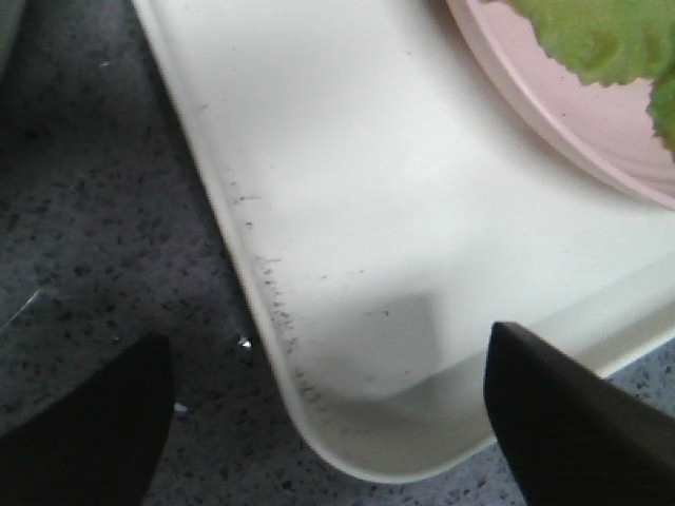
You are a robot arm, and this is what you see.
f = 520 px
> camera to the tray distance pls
14.2 centimetres
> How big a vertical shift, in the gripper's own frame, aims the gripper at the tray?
2.3 centimetres up
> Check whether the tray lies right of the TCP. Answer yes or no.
Yes
